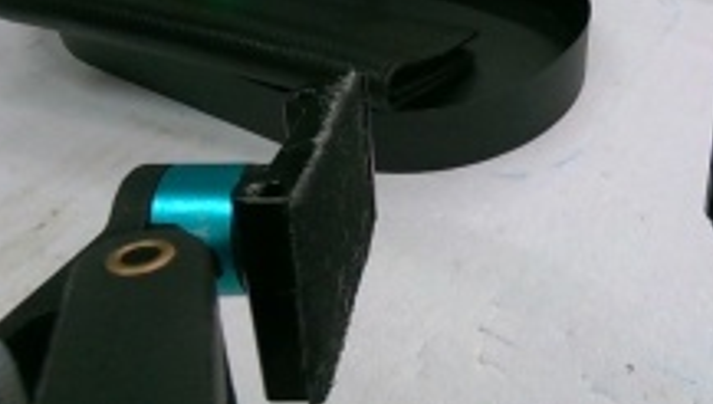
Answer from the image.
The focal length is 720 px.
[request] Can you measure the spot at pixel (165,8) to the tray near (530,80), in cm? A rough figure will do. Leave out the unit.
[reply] 15
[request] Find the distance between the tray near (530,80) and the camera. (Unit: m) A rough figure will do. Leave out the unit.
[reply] 0.26
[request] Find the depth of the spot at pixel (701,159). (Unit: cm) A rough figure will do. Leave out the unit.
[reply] 26
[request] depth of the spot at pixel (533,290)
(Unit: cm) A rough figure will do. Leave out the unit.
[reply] 23
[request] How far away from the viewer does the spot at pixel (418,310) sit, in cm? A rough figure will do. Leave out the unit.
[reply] 23
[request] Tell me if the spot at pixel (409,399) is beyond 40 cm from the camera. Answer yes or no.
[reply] No.
